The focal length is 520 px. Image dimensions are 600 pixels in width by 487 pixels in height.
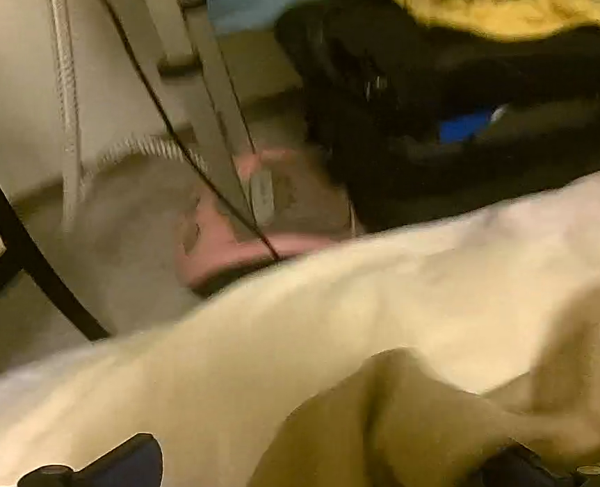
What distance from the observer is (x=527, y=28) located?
1.893 feet

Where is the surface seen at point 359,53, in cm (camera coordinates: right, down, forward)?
(7.4, -25.3, 64.4)

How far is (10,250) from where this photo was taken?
600mm

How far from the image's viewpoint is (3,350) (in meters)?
0.92

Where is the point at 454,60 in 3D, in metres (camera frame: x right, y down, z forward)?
(0.180, -0.223, 0.570)

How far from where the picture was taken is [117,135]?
46.14 inches

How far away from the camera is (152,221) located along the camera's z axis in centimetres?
109.7

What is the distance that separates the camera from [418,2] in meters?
0.67

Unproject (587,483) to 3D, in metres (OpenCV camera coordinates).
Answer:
(0.054, 0.044, 0.078)

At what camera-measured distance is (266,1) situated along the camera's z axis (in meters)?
0.73

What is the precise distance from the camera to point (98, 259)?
1.05m

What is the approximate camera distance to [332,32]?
0.67 m
